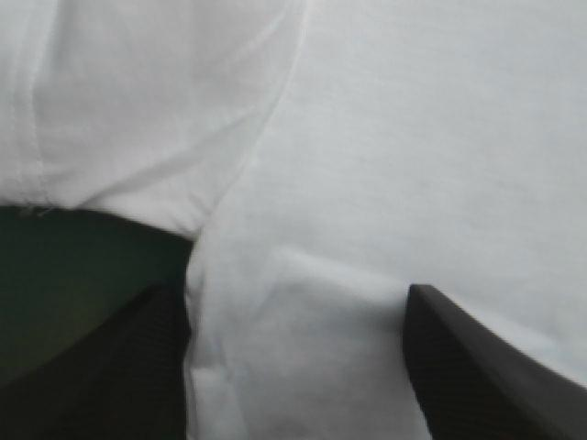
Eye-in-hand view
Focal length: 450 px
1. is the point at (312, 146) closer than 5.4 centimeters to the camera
No
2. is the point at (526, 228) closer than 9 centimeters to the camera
No
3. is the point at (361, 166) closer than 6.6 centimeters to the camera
No
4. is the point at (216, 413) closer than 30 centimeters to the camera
Yes
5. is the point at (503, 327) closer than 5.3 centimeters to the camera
No
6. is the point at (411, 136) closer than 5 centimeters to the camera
No
